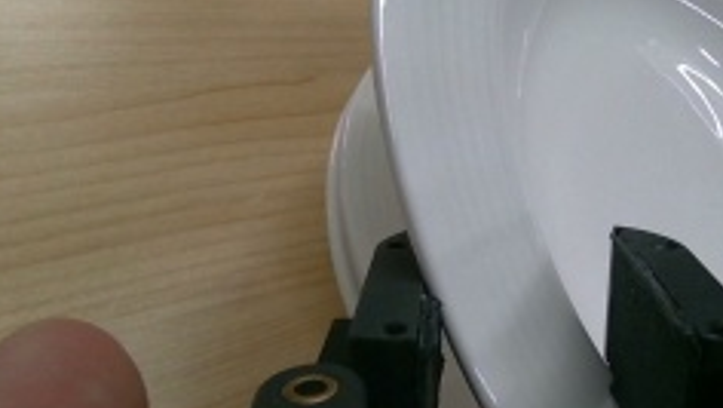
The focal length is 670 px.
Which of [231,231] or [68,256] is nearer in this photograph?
[68,256]

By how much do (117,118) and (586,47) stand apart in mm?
136

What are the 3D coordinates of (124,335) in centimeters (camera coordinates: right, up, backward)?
(-5.6, -3.2, -16.7)

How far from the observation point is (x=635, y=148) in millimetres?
174

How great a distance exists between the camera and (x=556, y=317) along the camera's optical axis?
90mm

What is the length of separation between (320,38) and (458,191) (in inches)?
7.69

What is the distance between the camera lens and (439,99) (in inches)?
3.77

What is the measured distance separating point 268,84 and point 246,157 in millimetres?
38

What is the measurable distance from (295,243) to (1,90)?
0.089 metres

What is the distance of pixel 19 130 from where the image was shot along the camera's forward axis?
19.4 cm

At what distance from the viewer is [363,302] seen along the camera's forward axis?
81mm

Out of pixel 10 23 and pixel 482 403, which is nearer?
pixel 482 403

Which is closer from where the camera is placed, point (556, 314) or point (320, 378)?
point (320, 378)

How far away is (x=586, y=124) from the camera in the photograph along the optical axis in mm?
169

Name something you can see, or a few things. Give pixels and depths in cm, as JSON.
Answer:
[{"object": "plate", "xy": [675, 108], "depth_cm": 18.6}]

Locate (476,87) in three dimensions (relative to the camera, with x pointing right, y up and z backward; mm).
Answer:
(18, 18, -100)

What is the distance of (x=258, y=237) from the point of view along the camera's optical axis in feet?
0.652

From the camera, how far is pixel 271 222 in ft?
0.671
